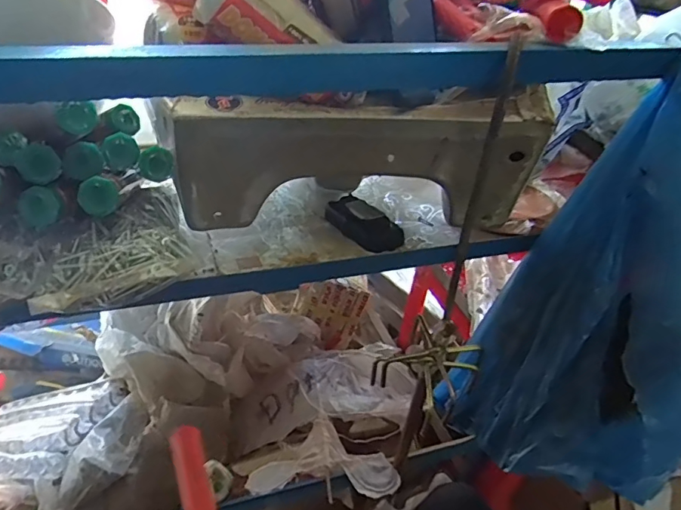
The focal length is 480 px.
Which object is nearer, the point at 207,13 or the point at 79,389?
the point at 207,13

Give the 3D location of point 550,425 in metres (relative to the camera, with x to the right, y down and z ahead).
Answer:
(0.225, 0.184, 0.551)

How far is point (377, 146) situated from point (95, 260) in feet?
0.855

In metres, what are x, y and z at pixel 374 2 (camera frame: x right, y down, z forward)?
(0.028, -0.218, 0.409)

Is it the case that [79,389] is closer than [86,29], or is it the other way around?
[86,29]

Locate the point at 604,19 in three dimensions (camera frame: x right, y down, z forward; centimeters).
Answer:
(28.1, -25.4, 53.0)

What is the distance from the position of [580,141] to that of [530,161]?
213 mm

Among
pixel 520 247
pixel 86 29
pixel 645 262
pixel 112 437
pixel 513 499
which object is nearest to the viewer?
pixel 86 29

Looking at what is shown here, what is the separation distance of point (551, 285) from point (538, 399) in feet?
0.433

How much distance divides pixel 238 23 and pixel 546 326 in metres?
0.429

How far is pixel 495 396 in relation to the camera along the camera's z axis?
0.578 m

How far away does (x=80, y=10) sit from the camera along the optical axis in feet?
1.258

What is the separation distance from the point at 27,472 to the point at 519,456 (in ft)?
3.019

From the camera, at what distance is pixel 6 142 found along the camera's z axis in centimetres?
36.9

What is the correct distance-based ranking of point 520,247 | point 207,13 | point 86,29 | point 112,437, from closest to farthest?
point 207,13
point 86,29
point 520,247
point 112,437

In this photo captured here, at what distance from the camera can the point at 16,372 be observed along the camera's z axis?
1.242 metres

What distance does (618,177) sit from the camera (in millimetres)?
492

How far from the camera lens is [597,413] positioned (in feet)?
1.730

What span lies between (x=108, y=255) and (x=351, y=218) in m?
0.275

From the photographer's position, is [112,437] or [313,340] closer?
[112,437]

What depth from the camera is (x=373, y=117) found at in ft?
1.386

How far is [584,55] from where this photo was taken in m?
0.429

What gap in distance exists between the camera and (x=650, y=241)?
1.588 feet
